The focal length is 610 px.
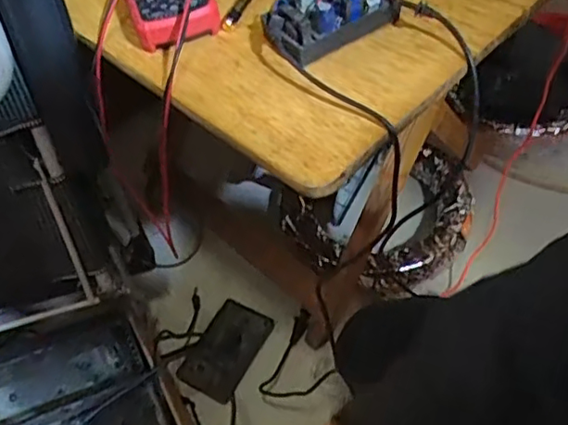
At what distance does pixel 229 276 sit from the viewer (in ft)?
3.54

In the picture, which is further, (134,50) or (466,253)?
(466,253)

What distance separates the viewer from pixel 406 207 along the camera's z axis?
119.9 centimetres

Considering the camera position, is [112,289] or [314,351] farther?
[314,351]

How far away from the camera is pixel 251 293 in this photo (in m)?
1.07

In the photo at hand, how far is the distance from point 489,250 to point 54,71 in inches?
29.72

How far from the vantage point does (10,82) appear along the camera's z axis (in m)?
0.63

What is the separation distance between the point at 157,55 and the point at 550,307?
434mm

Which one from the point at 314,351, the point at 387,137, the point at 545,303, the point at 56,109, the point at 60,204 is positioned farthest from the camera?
the point at 314,351

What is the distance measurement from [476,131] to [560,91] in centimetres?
18.4

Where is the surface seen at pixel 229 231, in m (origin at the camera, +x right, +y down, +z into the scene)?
(-0.092, 0.031, 1.026)

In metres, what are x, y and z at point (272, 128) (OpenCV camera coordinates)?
(-0.010, -0.076, 0.542)

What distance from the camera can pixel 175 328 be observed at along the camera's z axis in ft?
3.53

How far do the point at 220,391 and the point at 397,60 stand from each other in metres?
0.61

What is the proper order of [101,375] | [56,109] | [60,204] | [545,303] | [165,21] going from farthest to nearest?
1. [101,375]
2. [60,204]
3. [56,109]
4. [165,21]
5. [545,303]

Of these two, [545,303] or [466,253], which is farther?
[466,253]

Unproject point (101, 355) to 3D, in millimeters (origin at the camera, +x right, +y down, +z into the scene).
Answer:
(-242, 189, 819)

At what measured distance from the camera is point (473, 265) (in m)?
1.04

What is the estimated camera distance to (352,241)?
0.92 m

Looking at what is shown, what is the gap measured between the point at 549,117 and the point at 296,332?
0.64m

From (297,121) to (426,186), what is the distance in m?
0.67

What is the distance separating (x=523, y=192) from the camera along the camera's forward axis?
110.0 centimetres

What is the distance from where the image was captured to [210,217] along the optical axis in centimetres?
103.4
